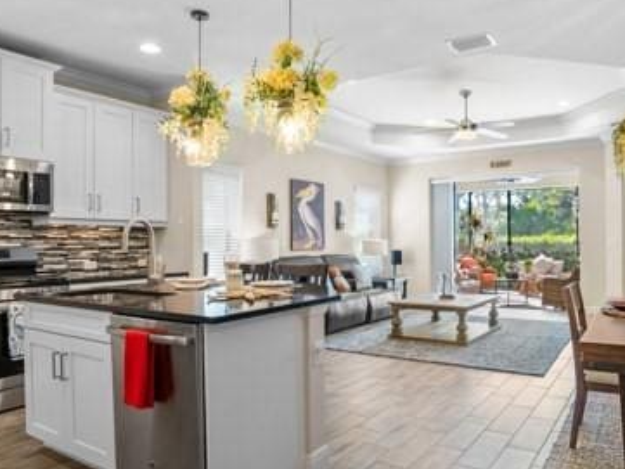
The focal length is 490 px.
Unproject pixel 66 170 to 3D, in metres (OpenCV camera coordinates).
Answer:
(-2.22, -0.59, 4.80)

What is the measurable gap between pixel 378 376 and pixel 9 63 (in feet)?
13.4

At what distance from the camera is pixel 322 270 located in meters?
7.00

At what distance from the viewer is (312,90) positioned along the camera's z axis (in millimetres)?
2847

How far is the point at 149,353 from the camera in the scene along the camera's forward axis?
2.30 metres

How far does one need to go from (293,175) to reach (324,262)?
4.56 feet

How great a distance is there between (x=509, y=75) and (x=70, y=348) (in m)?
5.09

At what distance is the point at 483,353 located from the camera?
5.06 m

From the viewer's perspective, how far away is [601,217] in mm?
7648

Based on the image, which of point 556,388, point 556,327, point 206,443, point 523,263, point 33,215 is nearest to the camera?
point 206,443

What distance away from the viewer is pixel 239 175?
6597 mm

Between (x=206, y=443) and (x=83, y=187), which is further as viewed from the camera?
(x=83, y=187)

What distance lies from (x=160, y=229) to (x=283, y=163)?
2.26m

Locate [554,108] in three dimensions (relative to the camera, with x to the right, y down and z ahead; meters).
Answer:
(3.65, -1.90, 6.98)

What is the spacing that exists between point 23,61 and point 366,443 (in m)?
4.09

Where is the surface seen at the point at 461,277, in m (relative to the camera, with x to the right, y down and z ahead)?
(3.13, 0.90, 9.91)

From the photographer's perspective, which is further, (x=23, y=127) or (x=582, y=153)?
(x=582, y=153)

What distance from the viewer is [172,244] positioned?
5702 millimetres

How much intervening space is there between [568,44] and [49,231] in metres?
5.00

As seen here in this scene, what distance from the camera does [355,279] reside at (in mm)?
7689

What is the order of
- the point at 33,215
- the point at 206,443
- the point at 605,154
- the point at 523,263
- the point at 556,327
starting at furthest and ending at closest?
the point at 523,263 → the point at 605,154 → the point at 556,327 → the point at 33,215 → the point at 206,443

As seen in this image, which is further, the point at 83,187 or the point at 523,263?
the point at 523,263

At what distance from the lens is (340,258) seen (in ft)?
25.8
